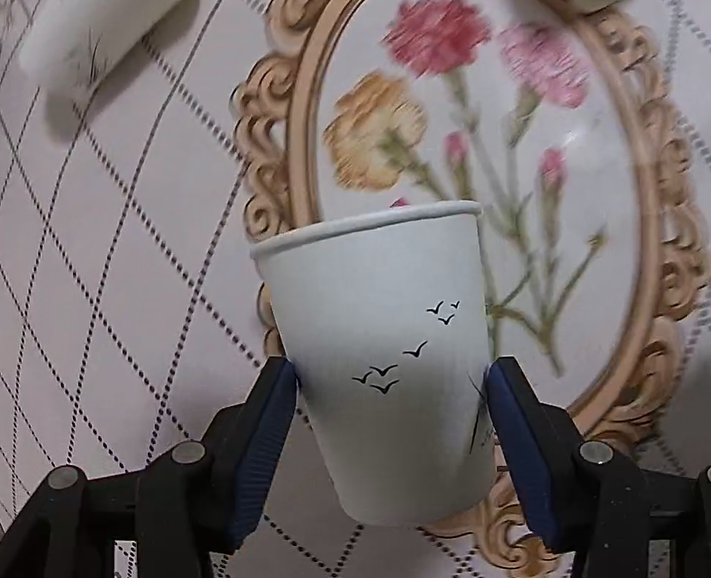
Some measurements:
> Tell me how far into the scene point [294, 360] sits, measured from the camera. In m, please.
0.115 meters
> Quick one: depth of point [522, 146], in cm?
17.8 centimeters
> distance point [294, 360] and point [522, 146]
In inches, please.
5.3 inches
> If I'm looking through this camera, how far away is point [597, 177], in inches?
6.9 inches
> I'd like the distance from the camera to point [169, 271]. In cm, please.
20.7 centimeters
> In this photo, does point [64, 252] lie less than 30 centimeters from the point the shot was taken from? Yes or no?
yes
